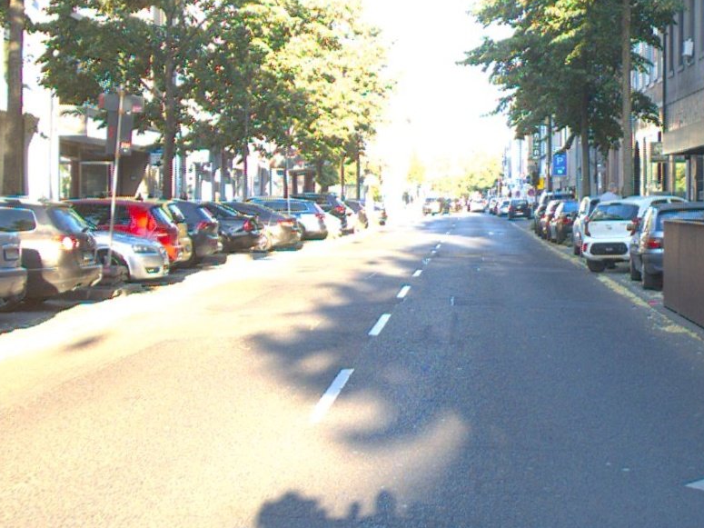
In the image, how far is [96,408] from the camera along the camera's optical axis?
10.9 metres

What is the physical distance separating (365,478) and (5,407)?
13.6 ft

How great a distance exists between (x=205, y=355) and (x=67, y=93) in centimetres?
2413

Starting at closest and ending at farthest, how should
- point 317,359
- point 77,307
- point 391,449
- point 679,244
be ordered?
point 391,449, point 317,359, point 679,244, point 77,307

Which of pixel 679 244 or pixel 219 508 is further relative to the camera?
pixel 679 244

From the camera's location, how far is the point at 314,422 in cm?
978

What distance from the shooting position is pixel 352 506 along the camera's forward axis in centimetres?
725

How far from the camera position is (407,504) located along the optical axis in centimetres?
729

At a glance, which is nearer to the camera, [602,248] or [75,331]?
[75,331]

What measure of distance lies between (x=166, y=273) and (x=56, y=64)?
1180 cm

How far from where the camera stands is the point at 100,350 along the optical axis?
15.3 m

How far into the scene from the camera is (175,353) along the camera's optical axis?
571 inches

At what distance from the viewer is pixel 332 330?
16.4 meters

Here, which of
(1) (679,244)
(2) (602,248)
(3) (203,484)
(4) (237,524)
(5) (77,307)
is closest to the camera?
(4) (237,524)

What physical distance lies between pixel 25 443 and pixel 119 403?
191 cm

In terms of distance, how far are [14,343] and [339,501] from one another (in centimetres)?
968

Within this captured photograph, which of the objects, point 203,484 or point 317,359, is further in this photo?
point 317,359

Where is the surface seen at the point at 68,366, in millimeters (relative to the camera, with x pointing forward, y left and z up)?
(13865, 2576, -888)

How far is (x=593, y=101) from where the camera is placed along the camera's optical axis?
47.1 metres

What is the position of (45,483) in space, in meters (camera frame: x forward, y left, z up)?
(8.10, 1.62, -1.11)

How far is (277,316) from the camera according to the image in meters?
18.9

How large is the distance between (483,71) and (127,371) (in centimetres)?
3517

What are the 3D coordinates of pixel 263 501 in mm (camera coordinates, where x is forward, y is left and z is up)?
(7429, 429, -1120)
